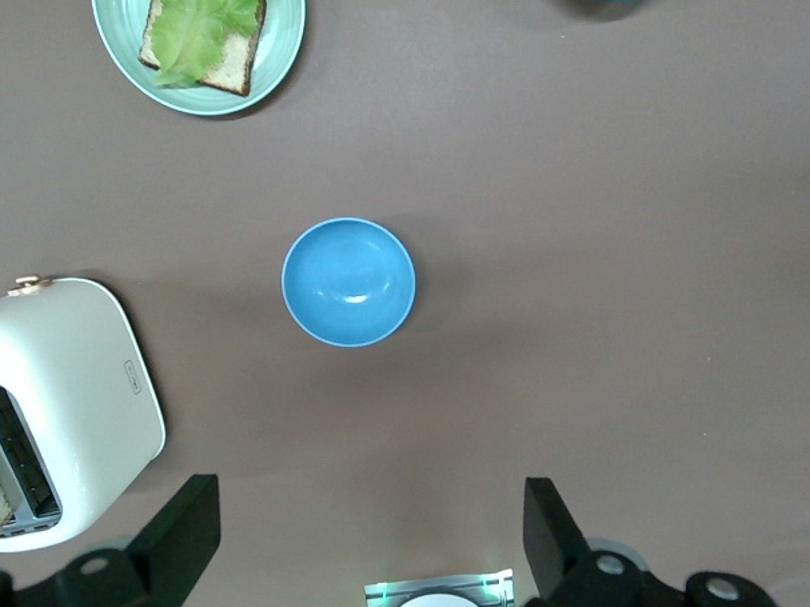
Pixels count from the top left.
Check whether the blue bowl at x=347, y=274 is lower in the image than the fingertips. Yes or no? No
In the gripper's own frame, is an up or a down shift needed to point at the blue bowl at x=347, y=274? Up
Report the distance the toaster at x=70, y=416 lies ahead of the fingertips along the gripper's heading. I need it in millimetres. 287 millimetres
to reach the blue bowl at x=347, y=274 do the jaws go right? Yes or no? No
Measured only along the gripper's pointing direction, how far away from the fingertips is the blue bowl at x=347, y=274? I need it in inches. 15.8 inches
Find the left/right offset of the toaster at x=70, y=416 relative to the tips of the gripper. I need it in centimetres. Left 29.1 centimetres
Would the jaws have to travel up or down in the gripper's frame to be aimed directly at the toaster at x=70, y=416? Down
